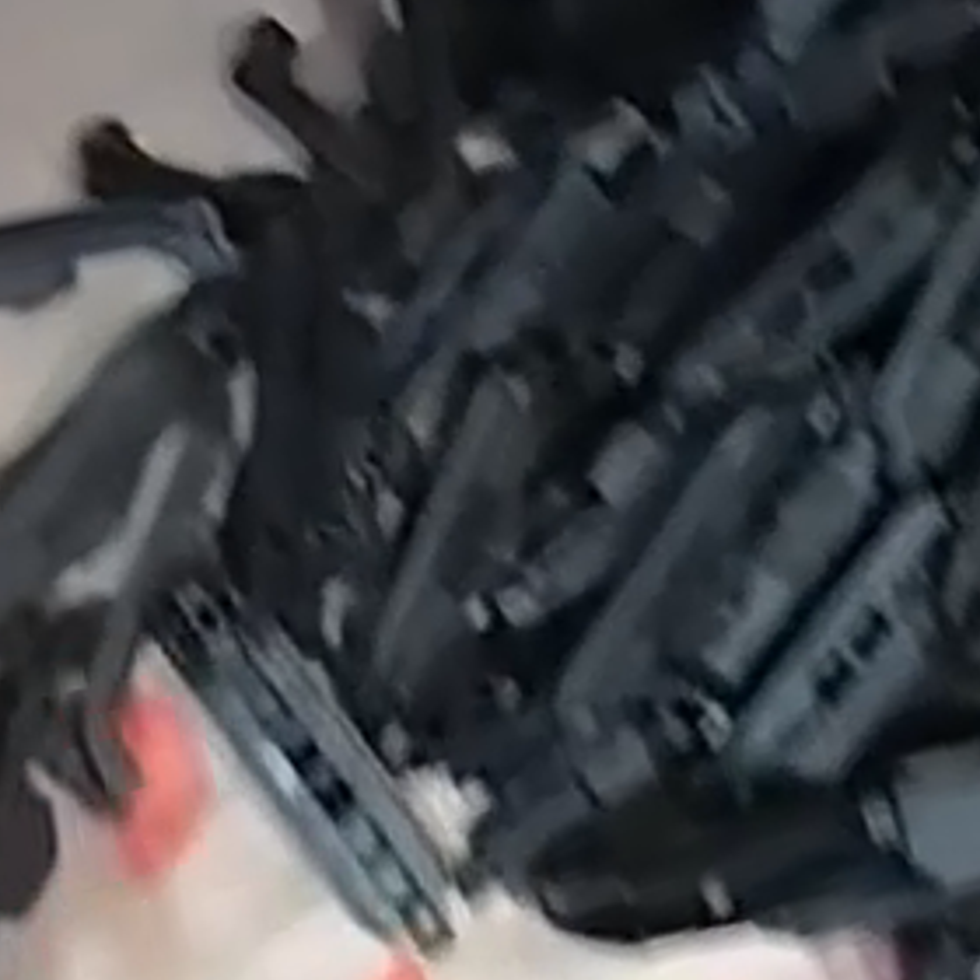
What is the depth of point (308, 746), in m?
0.335
